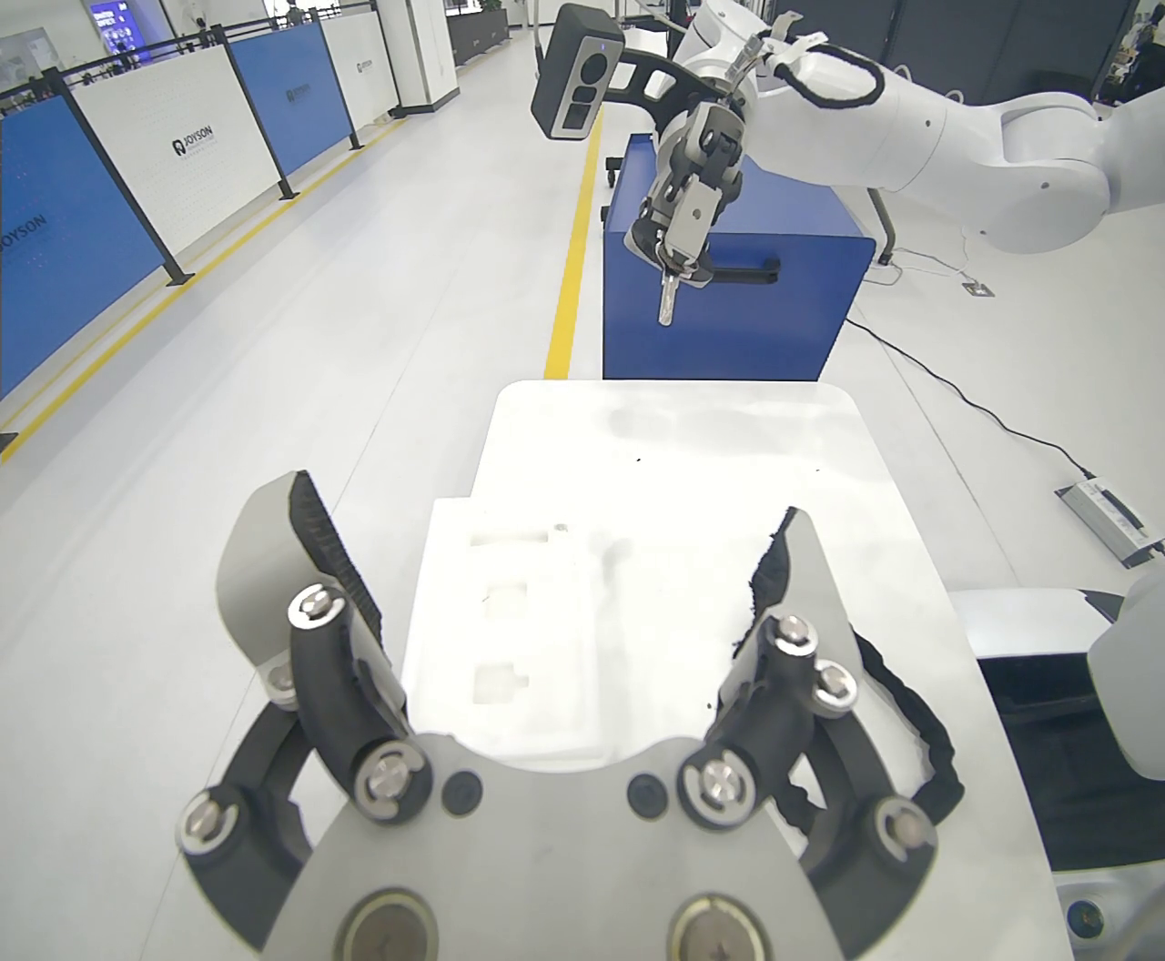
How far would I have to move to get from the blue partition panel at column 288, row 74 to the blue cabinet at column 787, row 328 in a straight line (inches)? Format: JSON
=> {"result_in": 189.5}
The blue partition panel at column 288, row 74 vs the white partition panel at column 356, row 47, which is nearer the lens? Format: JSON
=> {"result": "blue partition panel"}
